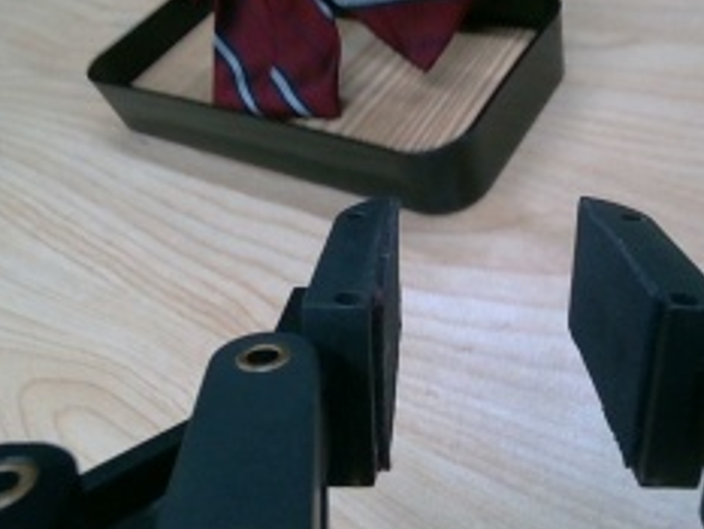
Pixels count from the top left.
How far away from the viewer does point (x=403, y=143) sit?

about 237 mm

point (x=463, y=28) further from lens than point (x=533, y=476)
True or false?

true

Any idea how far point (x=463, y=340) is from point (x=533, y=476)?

about 44 mm

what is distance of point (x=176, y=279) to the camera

about 244 mm

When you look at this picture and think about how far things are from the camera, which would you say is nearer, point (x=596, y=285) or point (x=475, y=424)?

point (x=596, y=285)

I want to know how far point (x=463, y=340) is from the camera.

about 189 mm

